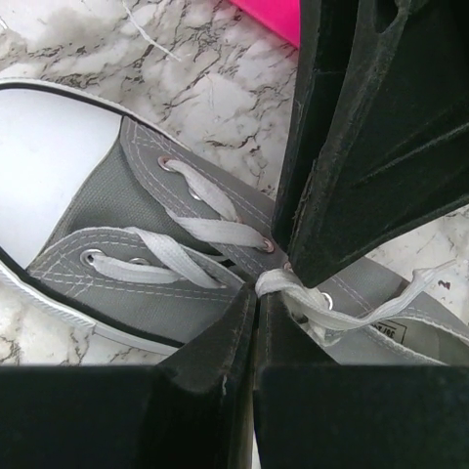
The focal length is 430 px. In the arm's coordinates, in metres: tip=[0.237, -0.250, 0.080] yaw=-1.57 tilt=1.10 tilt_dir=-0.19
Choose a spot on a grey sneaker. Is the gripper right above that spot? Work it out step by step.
Grey sneaker: at (120, 230)
Where the gripper would land: (220, 302)
Error right in the image ~ -0.048 m
Error up in the image ~ 0.023 m
Image right, in the arm's axes = (cos(yaw), sin(yaw)) = (cos(-1.57), sin(-1.57)) = (0.001, -1.000)
Image up, in the arm's axes = (-sin(yaw), cos(yaw)) = (1.000, 0.001)
Move = error right * image right + error up * image up = -0.048 * (0.001, -1.000) + 0.023 * (1.000, 0.001) = (0.023, 0.048) m
New position = tip + move = (0.237, -0.250) + (0.023, 0.048) = (0.260, -0.202) m
Distance to move = sqrt(0.023**2 + 0.048**2) = 0.053 m
Lined up (within 0.02 m)? 0.053 >= 0.02, so no
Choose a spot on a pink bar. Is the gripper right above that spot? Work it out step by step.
Pink bar: at (278, 19)
Where the gripper would land: (220, 302)
Error right in the image ~ 0.025 m
Error up in the image ~ 0.154 m
Image right, in the arm's axes = (cos(yaw), sin(yaw)) = (cos(-1.57), sin(-1.57)) = (0.001, -1.000)
Image up, in the arm's axes = (-sin(yaw), cos(yaw)) = (1.000, 0.001)
Move = error right * image right + error up * image up = 0.025 * (0.001, -1.000) + 0.154 * (1.000, 0.001) = (0.154, -0.025) m
New position = tip + move = (0.237, -0.250) + (0.154, -0.025) = (0.391, -0.275) m
Distance to move = sqrt(0.154**2 + (-0.025)**2) = 0.156 m
Lined up (within 0.02 m)? 0.156 >= 0.02, so no
